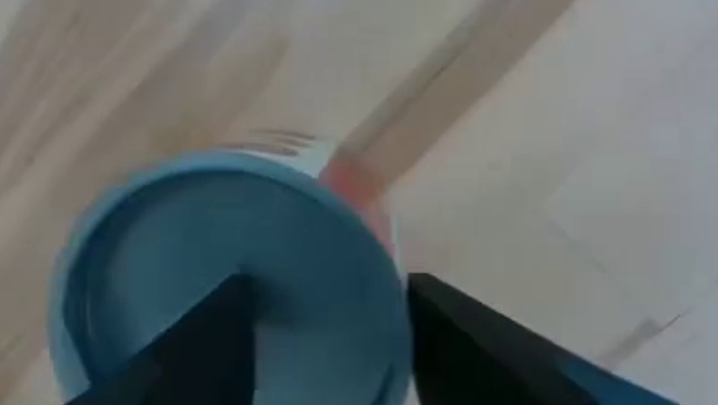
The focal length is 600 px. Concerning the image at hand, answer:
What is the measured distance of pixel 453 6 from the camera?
14.8 cm

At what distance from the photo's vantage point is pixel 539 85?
151 millimetres

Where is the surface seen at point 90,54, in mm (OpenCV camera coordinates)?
(-72, -40, 149)

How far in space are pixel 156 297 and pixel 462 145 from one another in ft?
0.28

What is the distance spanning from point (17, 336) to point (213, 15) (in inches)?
4.32

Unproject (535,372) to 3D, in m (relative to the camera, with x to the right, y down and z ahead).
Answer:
(0.020, 0.019, 0.071)

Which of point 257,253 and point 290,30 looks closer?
point 257,253

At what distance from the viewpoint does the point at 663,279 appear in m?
0.16

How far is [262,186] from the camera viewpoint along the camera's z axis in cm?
10.0

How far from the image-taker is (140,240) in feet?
0.34

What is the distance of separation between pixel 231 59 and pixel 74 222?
0.06 metres

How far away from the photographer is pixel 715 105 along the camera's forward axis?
153 mm

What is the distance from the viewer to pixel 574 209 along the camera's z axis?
0.515 feet

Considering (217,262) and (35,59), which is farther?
(35,59)

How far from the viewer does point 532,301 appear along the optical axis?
161 millimetres

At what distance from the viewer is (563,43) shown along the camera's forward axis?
5.89 inches

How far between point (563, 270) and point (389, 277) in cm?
7.5

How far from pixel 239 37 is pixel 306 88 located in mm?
22

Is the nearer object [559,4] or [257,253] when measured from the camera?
[257,253]

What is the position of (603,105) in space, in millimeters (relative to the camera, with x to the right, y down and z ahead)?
(58, -24, 152)
